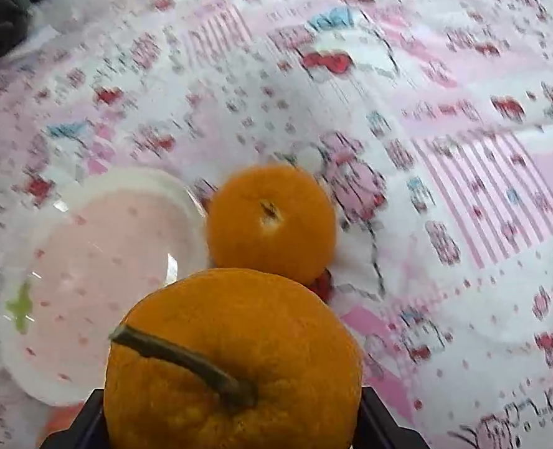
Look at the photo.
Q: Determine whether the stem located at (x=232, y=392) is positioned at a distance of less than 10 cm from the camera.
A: yes
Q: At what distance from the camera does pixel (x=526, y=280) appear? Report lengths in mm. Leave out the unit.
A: 194
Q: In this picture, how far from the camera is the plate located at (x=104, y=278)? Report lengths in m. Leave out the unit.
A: 0.283
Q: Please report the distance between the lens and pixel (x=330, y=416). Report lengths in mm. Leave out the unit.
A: 86
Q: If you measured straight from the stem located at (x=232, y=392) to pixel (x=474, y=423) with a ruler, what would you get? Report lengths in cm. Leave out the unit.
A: 15.7
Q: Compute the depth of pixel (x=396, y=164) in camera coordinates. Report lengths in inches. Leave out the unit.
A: 10.3
